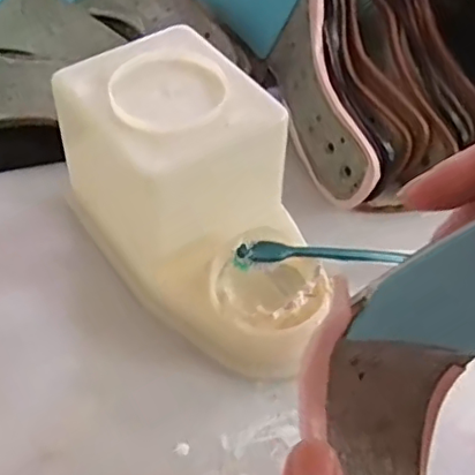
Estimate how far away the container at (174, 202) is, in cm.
39.0
